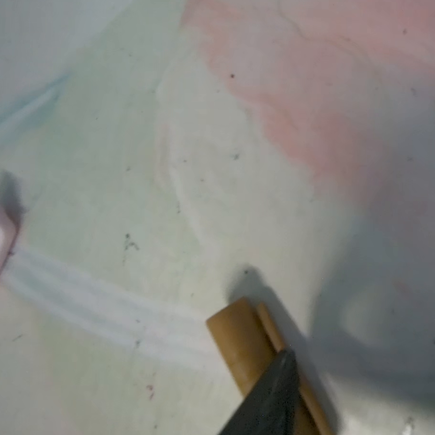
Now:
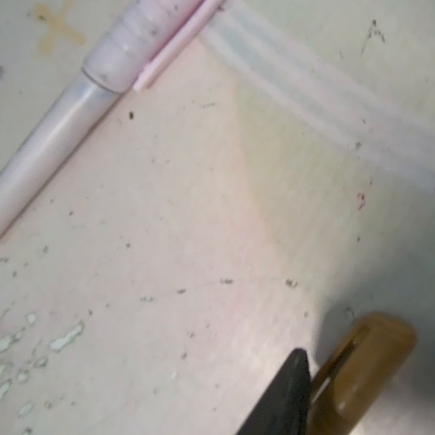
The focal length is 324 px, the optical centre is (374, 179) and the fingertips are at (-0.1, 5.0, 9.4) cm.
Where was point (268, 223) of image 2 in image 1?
[83, 430]
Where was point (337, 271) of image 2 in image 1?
out of view
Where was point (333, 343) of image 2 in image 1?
out of view
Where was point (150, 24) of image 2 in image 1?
out of view
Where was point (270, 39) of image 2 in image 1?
[53, 269]
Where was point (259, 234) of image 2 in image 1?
out of view
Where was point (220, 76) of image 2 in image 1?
[22, 310]
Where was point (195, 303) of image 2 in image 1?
out of view
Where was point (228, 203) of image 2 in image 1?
[49, 420]
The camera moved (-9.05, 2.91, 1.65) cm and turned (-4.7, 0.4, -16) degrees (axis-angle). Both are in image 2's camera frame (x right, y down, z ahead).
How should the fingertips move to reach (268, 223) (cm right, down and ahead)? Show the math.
In image 1: (83, 430)
Lens distortion: small
Without the rotation = (83, 430) rotated by (4.7, -0.4, 16) degrees = (41, 307)
Shift in x = 41 - 268 = -227 px
Pixels from centre = 41 - 374 = -333 px
Depth = (focal length * move right - pixels from centre * move ahead) / shift = (324 * (-9.05) - (-333) * 1.65) / (-227) = (-2932.2 - (-549.45)) / (-227) = -2382.75 / (-227) = 10.5 cm
Right of the camera = (x - centre x) * depth / focal length = (268 - 374) * 10.5 / 324 = -3.4 cm
Down from the camera = (y - centre y) * depth / focal length = (223 - 179) * 10.5 / 324 = 1.4 cm
From the fingertips = (right, down, depth) - fingertips = (-3.4, 1.4, 10.5) - (-0.1, 5.0, 9.4) = (-3.3, -3.6, 1.1) cm
Would closing now pinch that exact spot? no
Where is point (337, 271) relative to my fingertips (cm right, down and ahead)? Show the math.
In image 1: out of view, so can't triangulate
Estimated depth: about 10.2 cm
Right of the camera: about -1.2 cm
Down from the camera: about 2.7 cm
From the fingertips = (right, down, depth) - fingertips = (-1.2, 2.7, 10.2) - (-0.1, 5.0, 9.4) = (-1.1, -2.3, 0.8) cm
Would closing now pinch that exact spot? no
